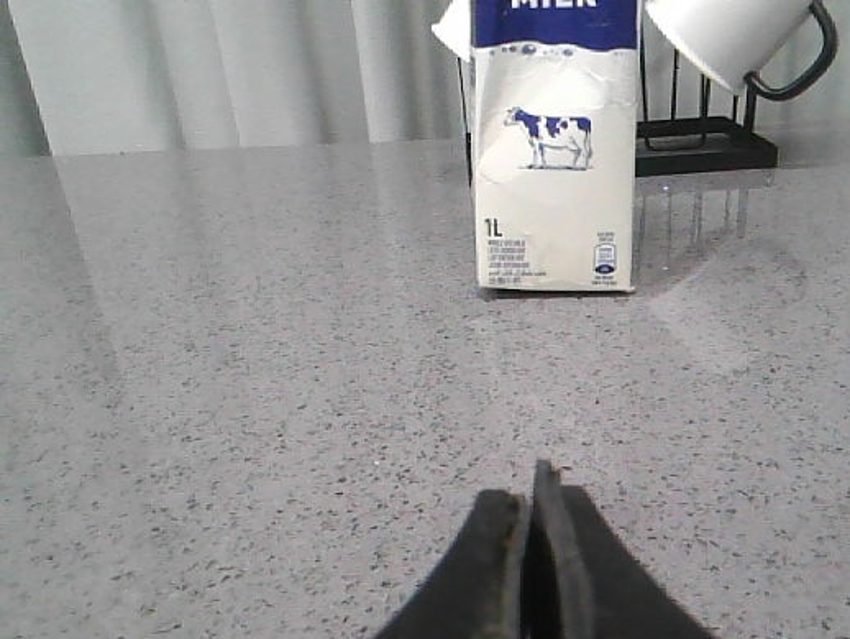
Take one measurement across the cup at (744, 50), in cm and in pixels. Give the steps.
Real span ≈ 10.0 cm
Edges: (678, 50), (836, 50)
Span in the image = 836 - 678 = 158 px
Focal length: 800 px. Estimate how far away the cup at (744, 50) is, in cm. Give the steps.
Depth = focal length * real span / span in the image = 800 * 10.0 / 158 = 50.6 cm
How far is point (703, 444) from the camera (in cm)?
26.9
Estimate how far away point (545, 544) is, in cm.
10.4
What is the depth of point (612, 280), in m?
0.383
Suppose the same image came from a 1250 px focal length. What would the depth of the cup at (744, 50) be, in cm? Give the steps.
Depth = focal length * real span / span in the image = 1250 * 10.0 / 158 = 79.1 cm
